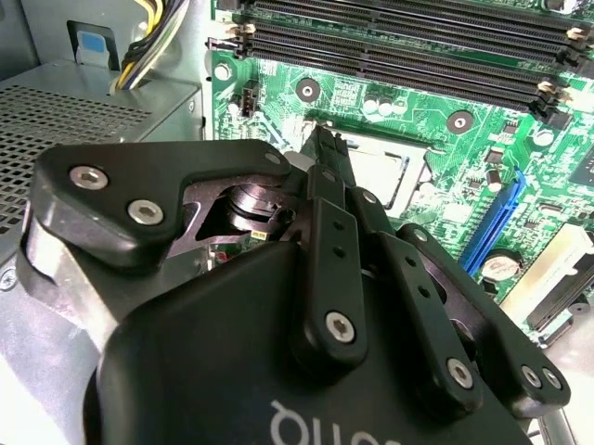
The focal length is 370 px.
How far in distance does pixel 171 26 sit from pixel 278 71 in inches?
2.06

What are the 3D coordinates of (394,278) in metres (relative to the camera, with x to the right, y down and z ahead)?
(0.026, 0.015, 0.095)

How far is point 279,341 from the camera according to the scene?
69mm

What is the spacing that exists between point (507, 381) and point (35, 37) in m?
0.264

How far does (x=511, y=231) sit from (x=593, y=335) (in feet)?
0.361

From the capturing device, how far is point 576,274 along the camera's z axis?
20.9cm

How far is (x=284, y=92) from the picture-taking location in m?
0.185

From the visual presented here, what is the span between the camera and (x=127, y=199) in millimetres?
75

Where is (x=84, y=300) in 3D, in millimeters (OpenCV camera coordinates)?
(-40, 15, 70)

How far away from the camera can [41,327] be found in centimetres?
11.6

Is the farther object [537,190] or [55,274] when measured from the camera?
[537,190]

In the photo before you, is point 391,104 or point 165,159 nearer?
point 165,159

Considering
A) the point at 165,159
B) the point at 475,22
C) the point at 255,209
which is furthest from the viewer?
the point at 475,22

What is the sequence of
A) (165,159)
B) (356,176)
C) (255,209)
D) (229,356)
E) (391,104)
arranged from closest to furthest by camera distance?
(229,356) → (165,159) → (255,209) → (391,104) → (356,176)

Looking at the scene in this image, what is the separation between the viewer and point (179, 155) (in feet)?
0.315

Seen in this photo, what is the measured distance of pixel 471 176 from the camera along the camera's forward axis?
0.633 feet

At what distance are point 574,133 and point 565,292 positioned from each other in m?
0.102

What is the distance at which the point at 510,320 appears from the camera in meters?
0.108

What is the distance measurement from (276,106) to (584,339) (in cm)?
25.7

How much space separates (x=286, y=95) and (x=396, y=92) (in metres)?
0.054

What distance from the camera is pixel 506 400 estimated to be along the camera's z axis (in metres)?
0.088

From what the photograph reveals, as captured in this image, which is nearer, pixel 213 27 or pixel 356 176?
pixel 213 27

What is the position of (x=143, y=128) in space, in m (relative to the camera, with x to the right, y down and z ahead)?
(-0.066, -0.040, 0.160)
